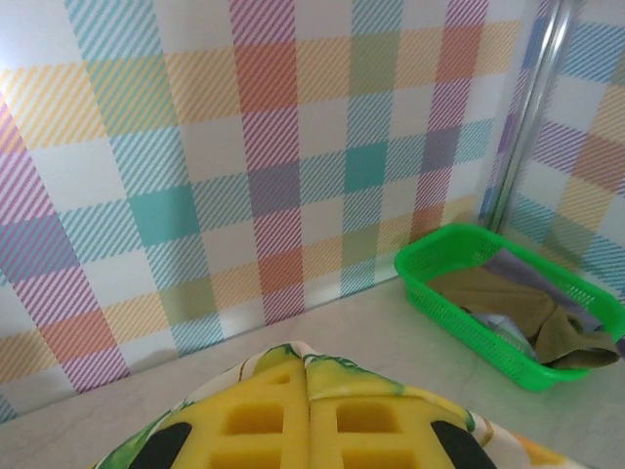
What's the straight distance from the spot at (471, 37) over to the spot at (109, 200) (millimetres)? 632
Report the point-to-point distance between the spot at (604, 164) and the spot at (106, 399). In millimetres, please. 984
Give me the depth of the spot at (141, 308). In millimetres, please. 629
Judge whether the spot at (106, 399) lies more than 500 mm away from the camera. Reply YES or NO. YES
